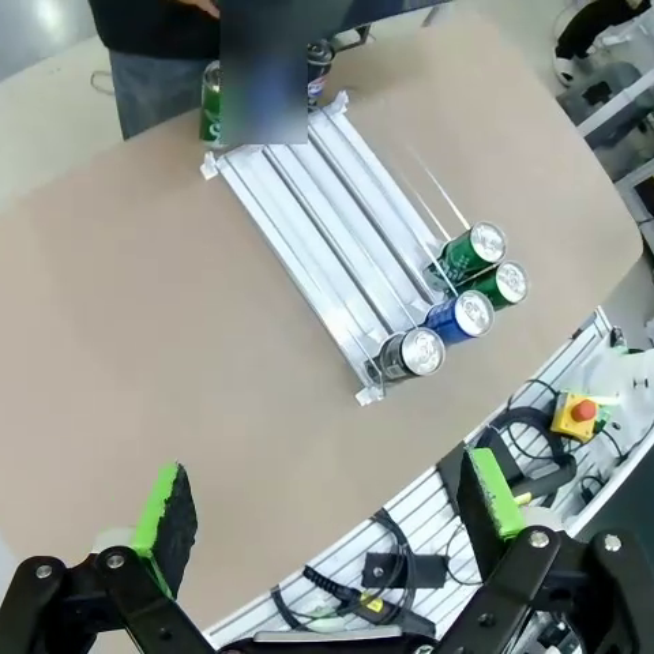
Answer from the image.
> Can you tell me whether the can at (462, 319) or the rack at (338, 221) is closer to the camera?
The can
> The can at (462, 319) — how wide is it in reality? Roughly is fine.
0.05 metres
